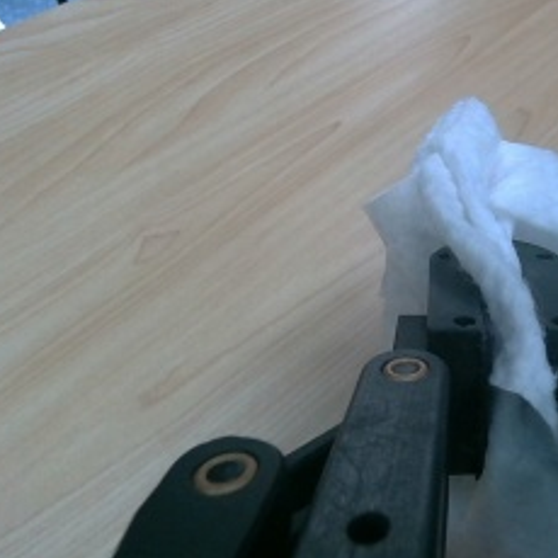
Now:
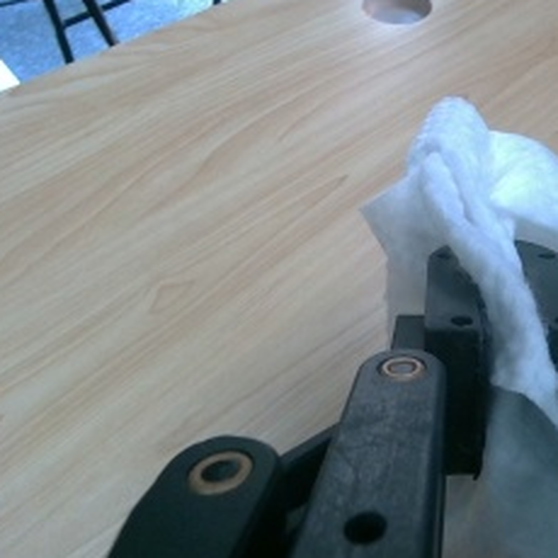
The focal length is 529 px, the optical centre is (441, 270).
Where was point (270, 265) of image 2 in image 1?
[259, 214]
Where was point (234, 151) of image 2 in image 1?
[222, 98]
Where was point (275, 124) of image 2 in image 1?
[266, 70]
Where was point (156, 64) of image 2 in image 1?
[142, 8]
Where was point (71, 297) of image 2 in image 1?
[54, 247]
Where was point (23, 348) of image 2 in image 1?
[4, 299]
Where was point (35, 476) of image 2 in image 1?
[17, 427]
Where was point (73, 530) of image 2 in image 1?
[56, 481]
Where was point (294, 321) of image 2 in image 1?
[284, 271]
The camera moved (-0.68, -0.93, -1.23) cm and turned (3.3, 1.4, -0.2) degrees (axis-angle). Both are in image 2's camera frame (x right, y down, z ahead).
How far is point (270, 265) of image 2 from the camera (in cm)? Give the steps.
Match in image 1: (259, 214)
Lens distortion: small
Without the rotation = (259, 214) rotated by (-3.3, -1.4, 0.2) degrees = (245, 244)
Parallax in x = 245 - 270 = -25 px
Pixels from centre = 245 - 441 = -196 px
Depth = (focal length * move right - pixels from centre * move ahead) / parallax = (529 * (-0.68) - (-196) * (-1.23)) / (-25) = (-359.72 - 241.08) / (-25) = -600.8 / (-25) = 24.0 cm
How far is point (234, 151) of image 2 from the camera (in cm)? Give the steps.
Match in image 1: (222, 98)
Lens distortion: small
Without the rotation = (222, 98) rotated by (-3.3, -1.4, 0.2) degrees = (211, 129)
Parallax in x = 211 - 234 = -23 px
Pixels from centre = 211 - 441 = -230 px
Depth = (focal length * move right - pixels from centre * move ahead) / parallax = (529 * (-0.68) - (-230) * (-1.23)) / (-23) = (-359.72 - 282.9) / (-23) = -642.62 / (-23) = 27.9 cm
